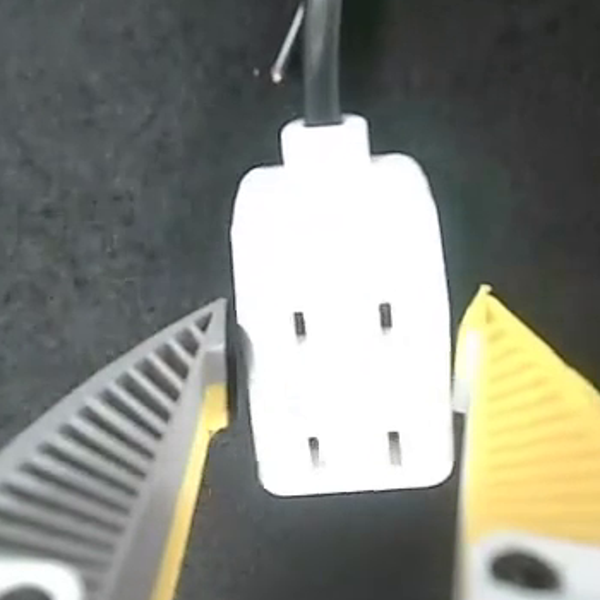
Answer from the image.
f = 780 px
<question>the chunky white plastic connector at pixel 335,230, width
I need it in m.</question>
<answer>Somewhere near 0.029 meters.</answer>
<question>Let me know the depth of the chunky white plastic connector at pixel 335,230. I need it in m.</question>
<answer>About 0.105 meters.</answer>
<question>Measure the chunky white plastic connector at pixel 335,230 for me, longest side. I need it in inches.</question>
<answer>It measures roughly 2.1 inches.</answer>
